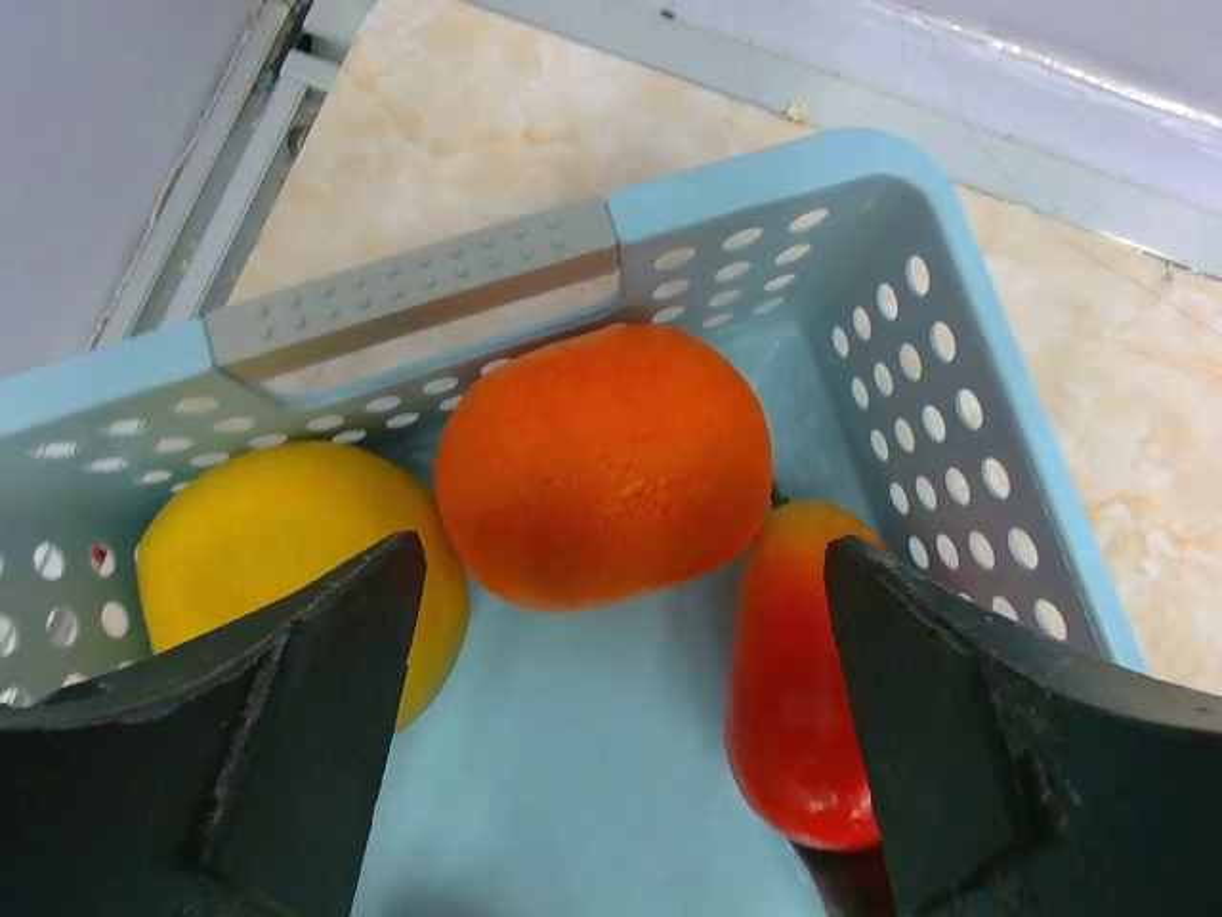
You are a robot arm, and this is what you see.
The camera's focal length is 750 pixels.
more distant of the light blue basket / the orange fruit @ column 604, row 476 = light blue basket
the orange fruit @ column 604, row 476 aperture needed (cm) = 7.3
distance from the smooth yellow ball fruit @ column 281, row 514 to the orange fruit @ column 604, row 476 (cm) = 7.3
